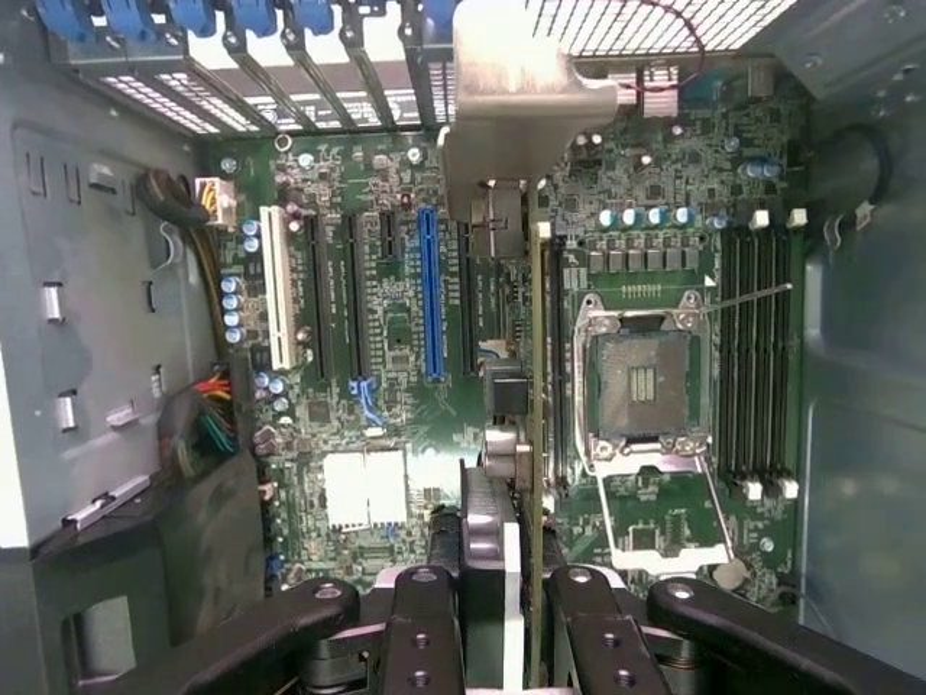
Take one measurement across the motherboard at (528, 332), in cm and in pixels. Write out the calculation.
True size ~ 31.8 cm
Edges: (228, 326), (799, 338)
Size in pixels = sqrt((799 - 228)**2 + (338 - 326)**2) = 571 px
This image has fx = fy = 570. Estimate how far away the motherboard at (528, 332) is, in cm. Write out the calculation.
Distance from the camera = focal length * true size / size in pixels = 570 * 31.8 / 571 = 31.7 cm
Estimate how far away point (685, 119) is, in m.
0.302
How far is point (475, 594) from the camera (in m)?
0.109
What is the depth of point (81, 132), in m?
0.213
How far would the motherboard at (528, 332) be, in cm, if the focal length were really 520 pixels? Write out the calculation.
Distance from the camera = focal length * true size / size in pixels = 520 * 31.8 / 571 = 29.0 cm
